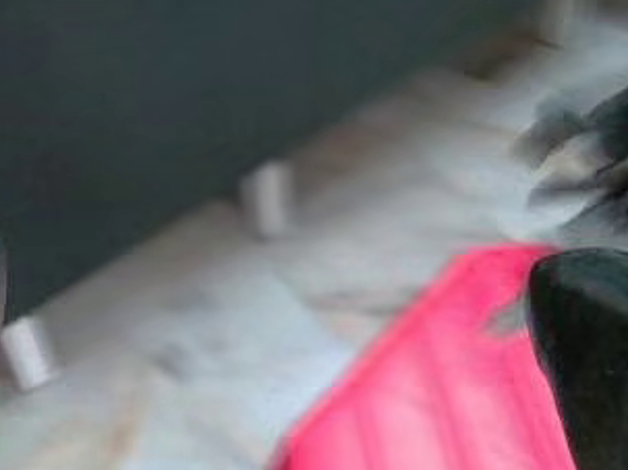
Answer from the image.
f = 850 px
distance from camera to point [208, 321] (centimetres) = 107.3
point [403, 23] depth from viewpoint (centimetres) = 103.7
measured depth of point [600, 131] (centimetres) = 17.5
